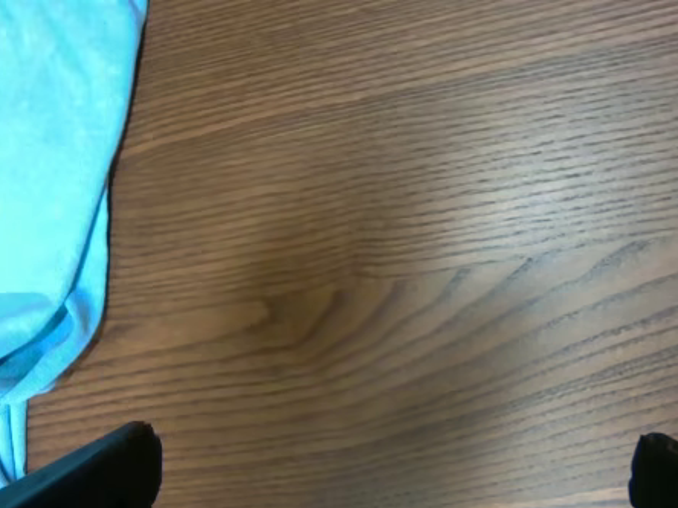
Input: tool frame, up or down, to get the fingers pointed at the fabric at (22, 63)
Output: Up.
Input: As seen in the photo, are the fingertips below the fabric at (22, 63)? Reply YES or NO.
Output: YES.
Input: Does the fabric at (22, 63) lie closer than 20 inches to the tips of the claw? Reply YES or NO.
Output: YES.
